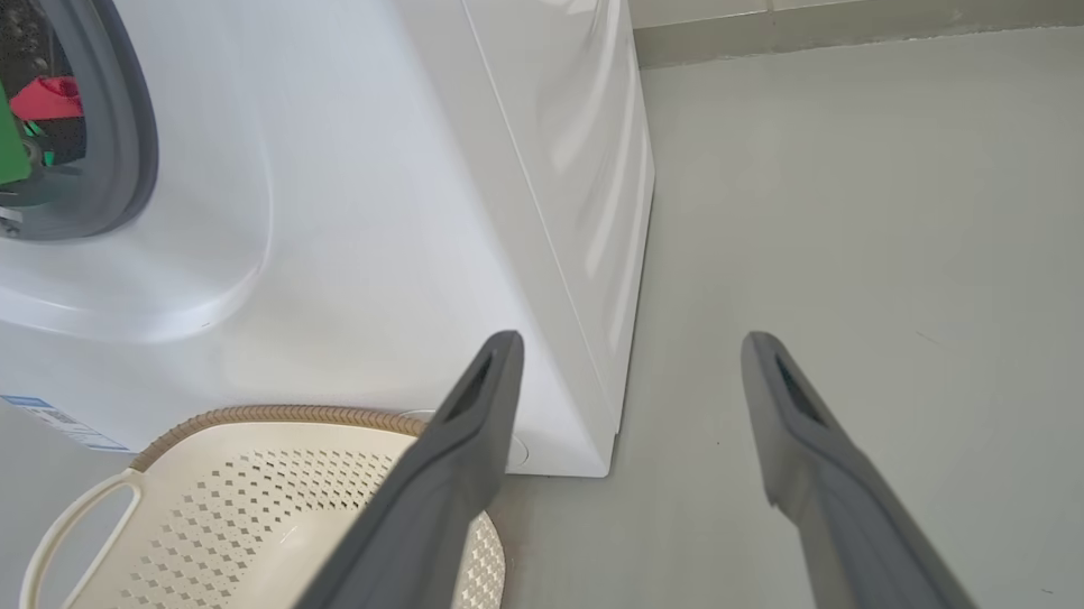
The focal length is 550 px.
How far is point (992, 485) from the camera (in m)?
0.40
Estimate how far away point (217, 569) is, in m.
0.45
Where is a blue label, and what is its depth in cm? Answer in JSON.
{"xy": [55, 420], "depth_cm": 52.9}
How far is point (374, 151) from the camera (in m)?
0.23
